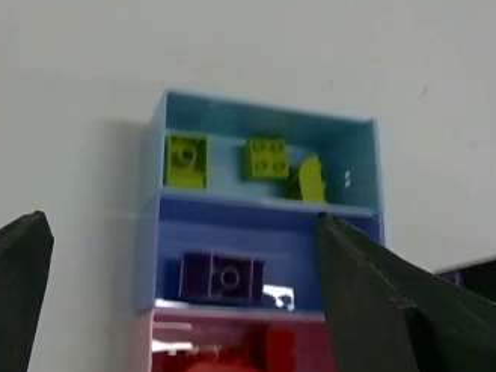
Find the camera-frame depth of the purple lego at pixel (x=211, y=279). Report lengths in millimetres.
around 413 millimeters

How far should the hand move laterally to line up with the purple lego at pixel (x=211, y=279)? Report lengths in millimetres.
right by 12 millimeters

